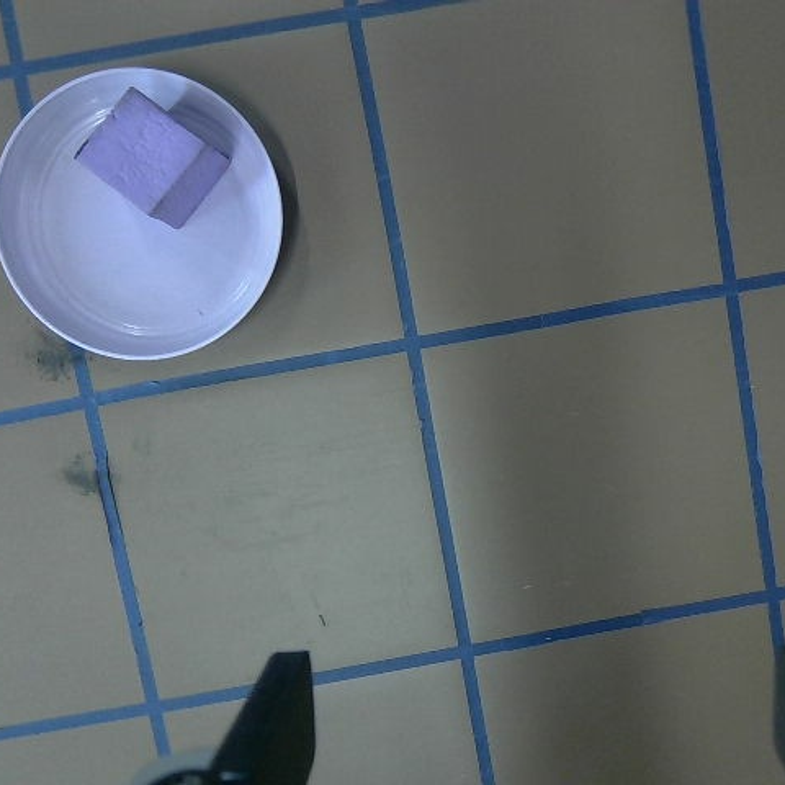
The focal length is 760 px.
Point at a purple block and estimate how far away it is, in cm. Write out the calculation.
Pixel: (141, 151)
Edges: (125, 195), (178, 125)
Size in pixels = sqrt((178 - 125)**2 + (195 - 125)**2) = 88 px
True size ~ 5.7 cm
Depth = focal length * true size / size in pixels = 760 * 5.7 / 88 = 49.2 cm
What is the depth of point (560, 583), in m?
0.57
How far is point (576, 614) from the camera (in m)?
0.58
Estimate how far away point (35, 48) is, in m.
0.53
